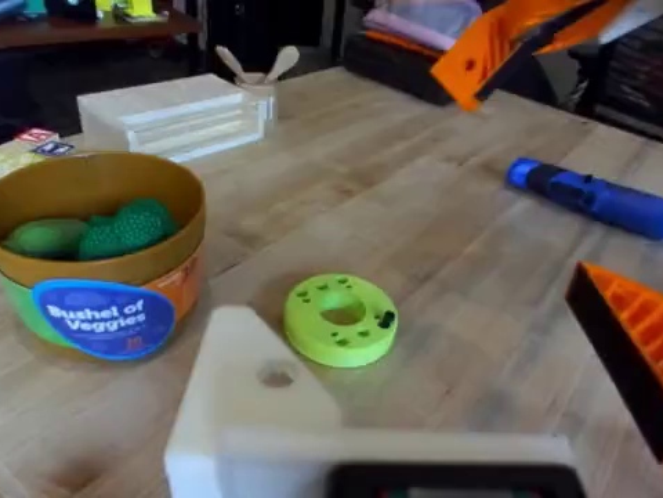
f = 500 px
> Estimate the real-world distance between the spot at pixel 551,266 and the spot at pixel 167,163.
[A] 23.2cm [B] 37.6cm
[B] 37.6cm
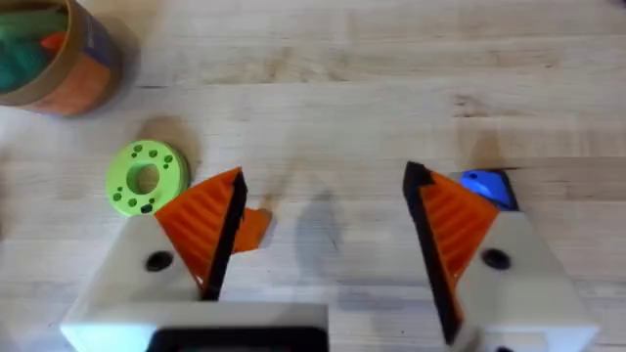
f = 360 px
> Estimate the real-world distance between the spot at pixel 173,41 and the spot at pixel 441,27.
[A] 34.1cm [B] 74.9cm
[A] 34.1cm
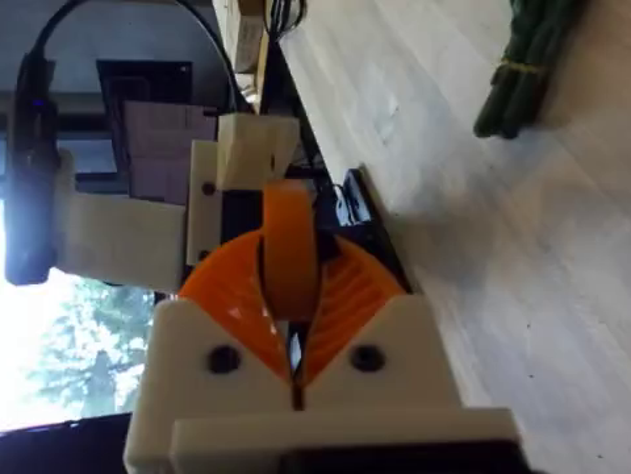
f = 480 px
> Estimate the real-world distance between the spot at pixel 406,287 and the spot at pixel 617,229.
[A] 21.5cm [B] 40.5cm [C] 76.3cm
[A] 21.5cm
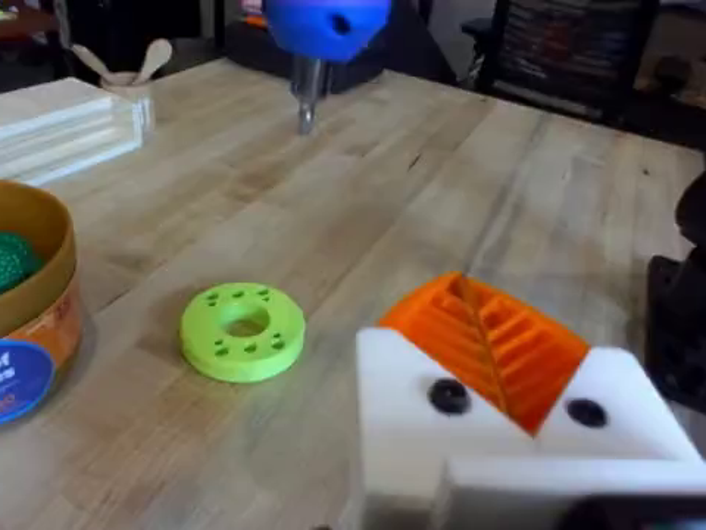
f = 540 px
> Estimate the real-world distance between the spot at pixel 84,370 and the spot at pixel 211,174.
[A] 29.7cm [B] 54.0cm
[A] 29.7cm
